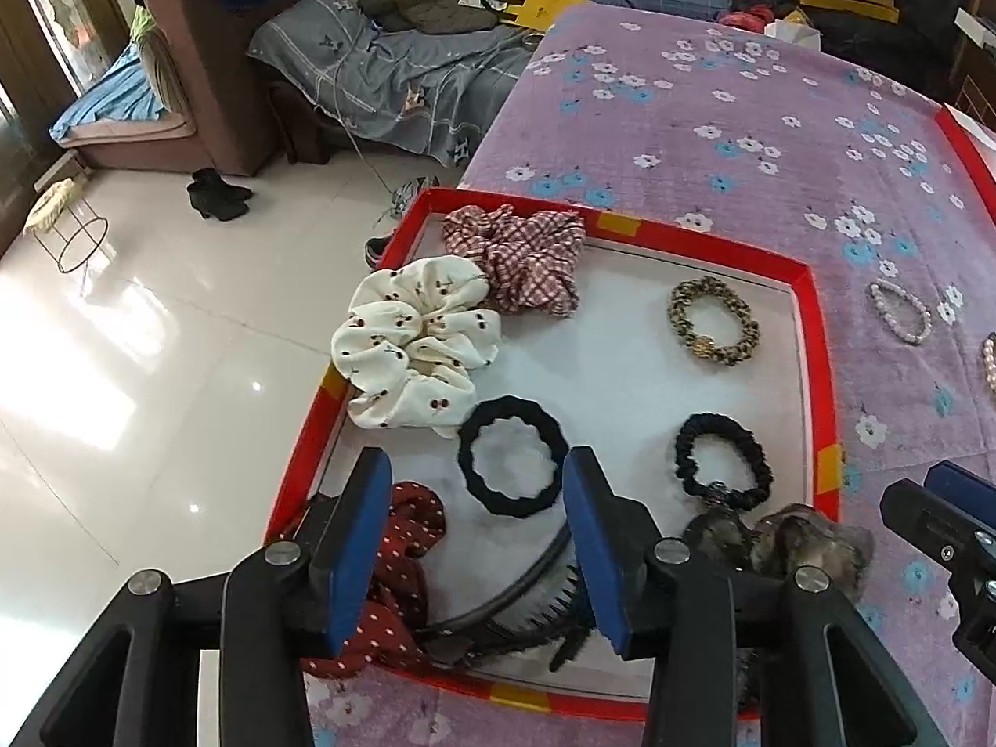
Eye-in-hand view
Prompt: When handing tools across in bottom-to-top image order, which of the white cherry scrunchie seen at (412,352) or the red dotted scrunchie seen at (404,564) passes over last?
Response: the white cherry scrunchie

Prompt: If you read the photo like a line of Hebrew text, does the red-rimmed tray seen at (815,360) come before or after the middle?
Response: before

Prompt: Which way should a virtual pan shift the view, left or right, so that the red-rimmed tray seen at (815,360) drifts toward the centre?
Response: right

